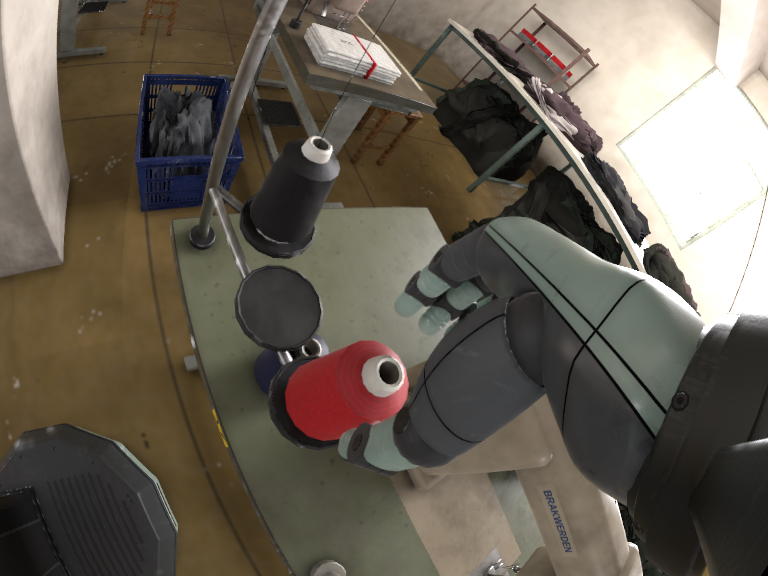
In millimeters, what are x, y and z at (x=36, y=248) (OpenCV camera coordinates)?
(-1164, -132, 672)

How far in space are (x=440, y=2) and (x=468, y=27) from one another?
0.767 meters

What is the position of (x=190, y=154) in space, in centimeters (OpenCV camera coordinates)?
(-77.4, -53.4, 110.3)

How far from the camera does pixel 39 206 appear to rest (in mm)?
574

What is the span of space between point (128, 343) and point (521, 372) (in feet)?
3.993

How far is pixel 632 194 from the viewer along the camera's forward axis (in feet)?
10.004

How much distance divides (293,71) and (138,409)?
2.424m

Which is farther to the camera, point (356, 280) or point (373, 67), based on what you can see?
point (373, 67)

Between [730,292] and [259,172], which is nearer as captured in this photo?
[259,172]

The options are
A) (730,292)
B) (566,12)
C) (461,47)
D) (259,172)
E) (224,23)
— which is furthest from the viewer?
(461,47)

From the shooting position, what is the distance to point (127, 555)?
43.9 cm

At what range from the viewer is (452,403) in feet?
0.311

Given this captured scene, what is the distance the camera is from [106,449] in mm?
564

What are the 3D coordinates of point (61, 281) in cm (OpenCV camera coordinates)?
(-115.9, -2.3, 79.7)

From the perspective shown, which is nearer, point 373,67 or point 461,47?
point 373,67

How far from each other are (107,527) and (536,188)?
2.993 m

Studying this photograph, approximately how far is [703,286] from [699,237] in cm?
55.4

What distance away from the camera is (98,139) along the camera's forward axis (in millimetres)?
1060

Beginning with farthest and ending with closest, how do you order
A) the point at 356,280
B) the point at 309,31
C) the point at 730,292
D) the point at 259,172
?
the point at 730,292 → the point at 259,172 → the point at 309,31 → the point at 356,280

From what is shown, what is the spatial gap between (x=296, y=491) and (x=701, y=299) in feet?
14.181

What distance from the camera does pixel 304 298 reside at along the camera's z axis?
0.336 metres

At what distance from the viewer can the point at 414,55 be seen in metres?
3.899

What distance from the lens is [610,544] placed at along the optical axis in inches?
9.38
